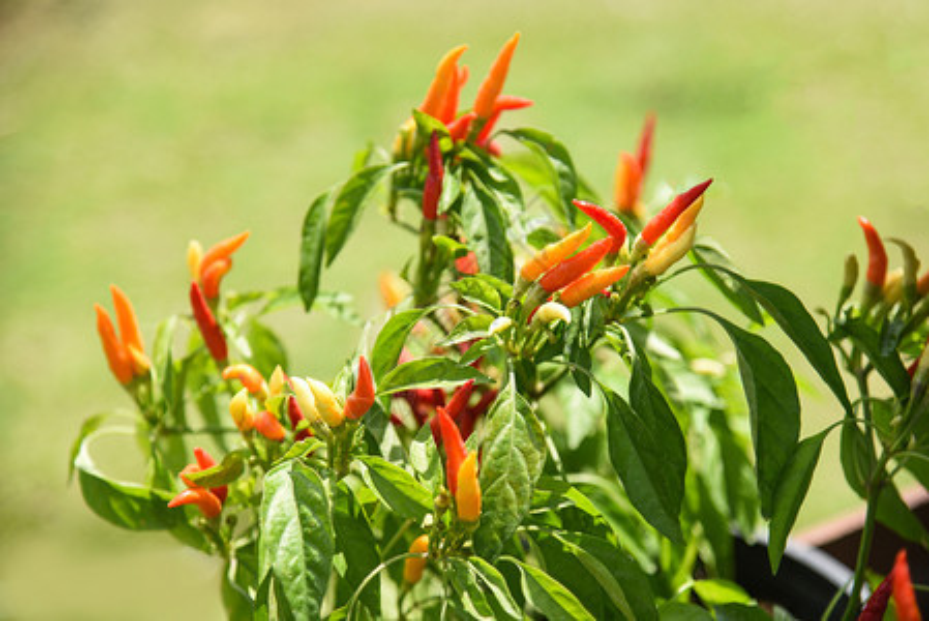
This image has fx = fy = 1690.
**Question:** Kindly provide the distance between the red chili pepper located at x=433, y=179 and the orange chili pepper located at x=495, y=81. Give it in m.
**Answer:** Roughly 0.050 metres.

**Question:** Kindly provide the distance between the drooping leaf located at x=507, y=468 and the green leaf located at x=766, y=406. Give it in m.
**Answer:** Roughly 0.098 metres.

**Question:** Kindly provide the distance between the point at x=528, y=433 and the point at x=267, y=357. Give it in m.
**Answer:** Roughly 0.212 metres.

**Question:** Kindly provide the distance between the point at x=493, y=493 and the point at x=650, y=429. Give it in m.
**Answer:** Roughly 0.070 metres.

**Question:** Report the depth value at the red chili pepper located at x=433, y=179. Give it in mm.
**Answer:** I'd estimate 655 millimetres.

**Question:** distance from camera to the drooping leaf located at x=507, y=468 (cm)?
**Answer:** It's about 56.3 centimetres away.

